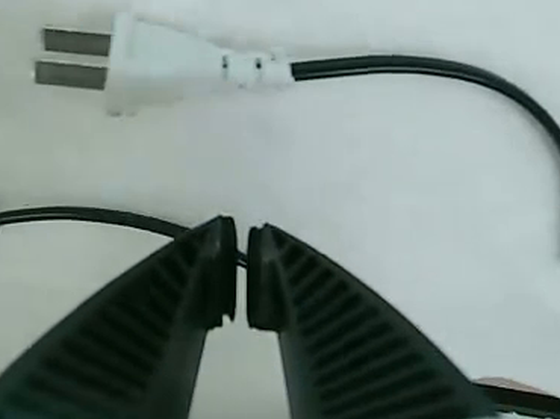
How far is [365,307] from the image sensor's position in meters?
0.107

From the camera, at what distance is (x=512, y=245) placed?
205 millimetres

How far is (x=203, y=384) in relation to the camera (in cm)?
24.0

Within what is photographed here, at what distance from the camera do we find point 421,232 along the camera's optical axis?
0.198 metres

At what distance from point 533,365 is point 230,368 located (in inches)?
4.18

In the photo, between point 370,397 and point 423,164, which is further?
point 423,164

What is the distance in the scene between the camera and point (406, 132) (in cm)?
17.4

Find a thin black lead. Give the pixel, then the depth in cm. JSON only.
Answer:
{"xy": [14, 220], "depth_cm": 17.8}

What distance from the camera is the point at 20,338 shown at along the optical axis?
0.216 meters

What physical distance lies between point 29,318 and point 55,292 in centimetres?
1.4

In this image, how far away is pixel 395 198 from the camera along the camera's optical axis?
0.189m

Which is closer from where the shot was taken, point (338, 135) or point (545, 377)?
point (338, 135)

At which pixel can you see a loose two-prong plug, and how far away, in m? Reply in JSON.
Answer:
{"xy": [150, 64], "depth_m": 0.155}

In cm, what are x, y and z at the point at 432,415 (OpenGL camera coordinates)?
(1.9, -2.6, -8.8)

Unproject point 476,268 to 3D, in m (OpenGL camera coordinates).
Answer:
(0.060, -0.018, -0.210)

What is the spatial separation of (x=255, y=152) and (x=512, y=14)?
0.070 metres

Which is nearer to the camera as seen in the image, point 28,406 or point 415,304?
point 28,406

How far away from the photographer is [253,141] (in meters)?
0.173
